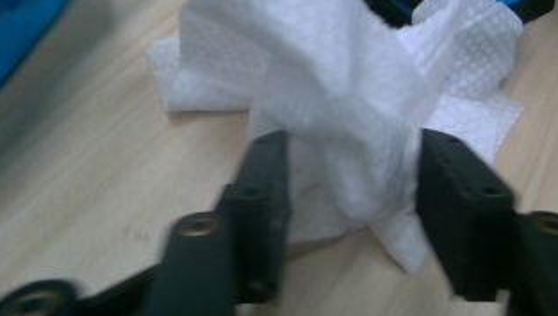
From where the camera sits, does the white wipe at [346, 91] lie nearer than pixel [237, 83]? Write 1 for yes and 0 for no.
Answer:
1
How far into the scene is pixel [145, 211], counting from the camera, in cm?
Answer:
That's 11.9 cm.
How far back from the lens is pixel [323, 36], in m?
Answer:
0.080 m or so.
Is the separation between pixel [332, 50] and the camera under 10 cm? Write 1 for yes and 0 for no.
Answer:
1
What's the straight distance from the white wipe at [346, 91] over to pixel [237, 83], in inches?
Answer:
Around 1.5 in.
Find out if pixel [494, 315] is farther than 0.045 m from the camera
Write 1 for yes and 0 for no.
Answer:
1
